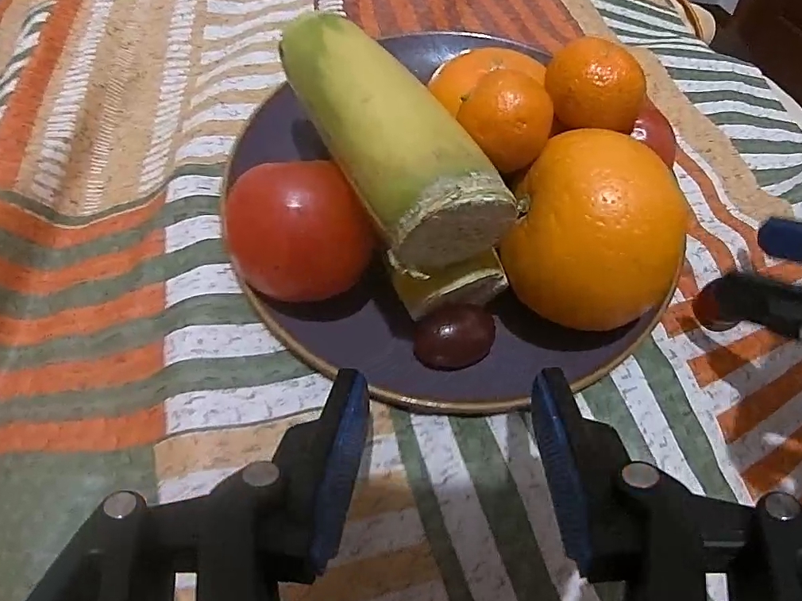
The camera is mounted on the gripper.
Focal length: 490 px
To stop the tomato at column 299, row 231 from being pushed sideways into the cut yellow-green gourd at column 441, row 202, which side of the tomato at column 299, row 231 should a stopper go on, right or left, as the camera sees it?
[A] left
[B] right
Answer:
[B] right
A person stands in front of the camera, facing it. Which of their hands, right or left, is farther from the striped patchwork cloth at column 52, row 339?
[A] left
[B] right
Answer:
[A] left
If the cut yellow-green gourd tows the tomato at column 299, row 231 behind it, which way is the pair heading in the image, left or right?
[A] right
[B] left
Answer:
[A] right
